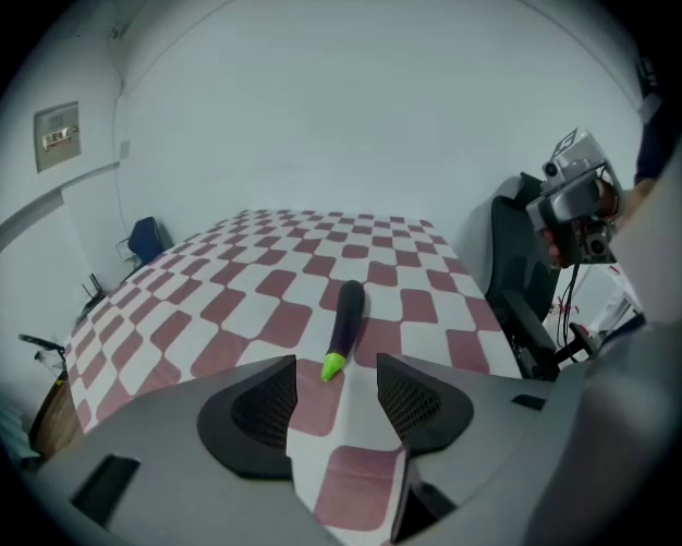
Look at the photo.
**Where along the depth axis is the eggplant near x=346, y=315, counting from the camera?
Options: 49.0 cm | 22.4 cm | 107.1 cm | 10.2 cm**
22.4 cm

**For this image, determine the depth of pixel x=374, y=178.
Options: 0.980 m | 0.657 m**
0.657 m

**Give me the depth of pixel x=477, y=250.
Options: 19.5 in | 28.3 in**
28.3 in

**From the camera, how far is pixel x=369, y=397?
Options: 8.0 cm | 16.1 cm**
16.1 cm

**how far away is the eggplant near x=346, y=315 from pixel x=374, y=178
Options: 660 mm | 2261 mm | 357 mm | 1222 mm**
660 mm

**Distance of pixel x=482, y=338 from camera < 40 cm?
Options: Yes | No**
Yes

